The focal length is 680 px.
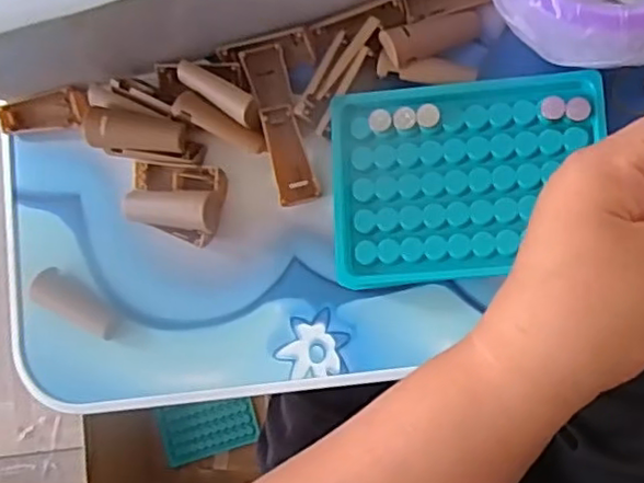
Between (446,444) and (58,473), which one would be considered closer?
(446,444)

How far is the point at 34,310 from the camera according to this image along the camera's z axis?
1.322 ft

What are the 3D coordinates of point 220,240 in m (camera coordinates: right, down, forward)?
(-0.050, 0.000, 0.374)

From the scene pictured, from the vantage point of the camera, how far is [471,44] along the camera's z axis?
349 millimetres

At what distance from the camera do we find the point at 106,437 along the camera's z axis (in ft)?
2.865

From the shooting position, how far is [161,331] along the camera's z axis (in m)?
0.380

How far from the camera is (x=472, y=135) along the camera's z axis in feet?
1.075

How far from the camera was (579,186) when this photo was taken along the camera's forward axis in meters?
0.211

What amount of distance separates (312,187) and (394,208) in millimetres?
51

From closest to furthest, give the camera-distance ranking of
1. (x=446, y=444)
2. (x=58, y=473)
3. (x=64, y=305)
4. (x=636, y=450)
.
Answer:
(x=446, y=444) → (x=636, y=450) → (x=64, y=305) → (x=58, y=473)

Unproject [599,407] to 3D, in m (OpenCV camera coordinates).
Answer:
(0.152, 0.091, 0.345)

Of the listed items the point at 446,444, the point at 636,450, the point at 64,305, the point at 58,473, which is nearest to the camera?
the point at 446,444

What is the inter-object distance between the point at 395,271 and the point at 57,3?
175 mm

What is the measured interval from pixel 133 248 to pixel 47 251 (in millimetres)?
57

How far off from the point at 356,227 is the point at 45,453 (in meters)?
0.818

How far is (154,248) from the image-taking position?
38.0cm

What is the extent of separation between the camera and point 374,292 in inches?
13.55

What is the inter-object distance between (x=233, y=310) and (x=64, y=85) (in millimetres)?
161

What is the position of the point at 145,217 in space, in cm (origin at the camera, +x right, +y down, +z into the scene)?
(-8.9, -1.1, 37.9)

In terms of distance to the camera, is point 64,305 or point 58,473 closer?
point 64,305

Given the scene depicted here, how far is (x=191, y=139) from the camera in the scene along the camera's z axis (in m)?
0.380

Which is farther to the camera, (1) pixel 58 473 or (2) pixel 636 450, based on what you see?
(1) pixel 58 473

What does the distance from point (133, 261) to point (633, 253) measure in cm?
26.9
